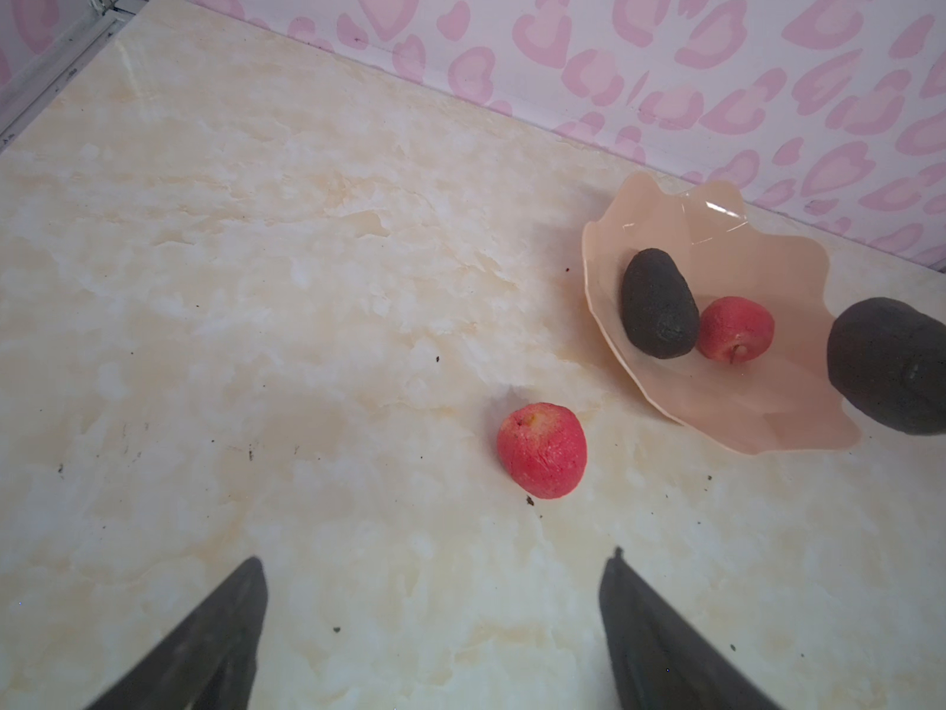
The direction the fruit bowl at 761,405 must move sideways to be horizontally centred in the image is left.
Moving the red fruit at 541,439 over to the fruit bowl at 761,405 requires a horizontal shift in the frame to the right.
